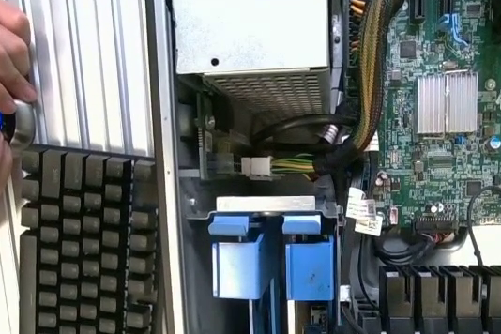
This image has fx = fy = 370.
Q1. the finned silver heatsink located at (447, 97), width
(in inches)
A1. 1.7

